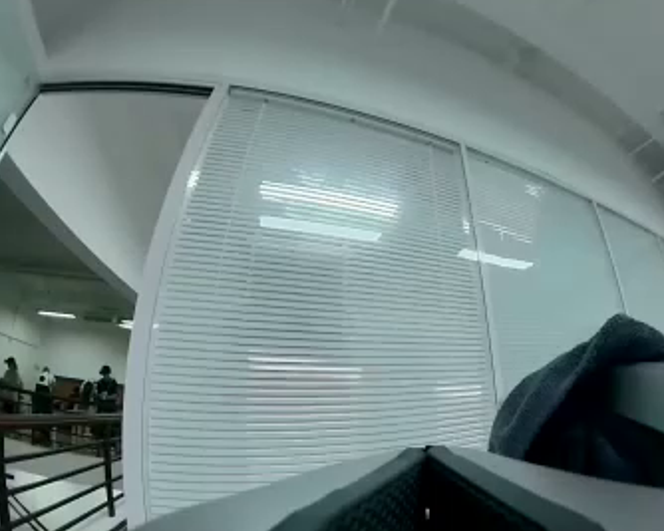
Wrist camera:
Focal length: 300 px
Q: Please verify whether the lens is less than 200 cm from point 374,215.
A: yes
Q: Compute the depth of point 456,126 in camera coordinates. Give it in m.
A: Depth: 1.397 m.
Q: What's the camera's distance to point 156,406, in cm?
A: Looks like 71.5 cm.
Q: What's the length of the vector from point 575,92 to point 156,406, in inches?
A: The distance is about 122.7 in.
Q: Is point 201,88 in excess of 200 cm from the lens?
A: no
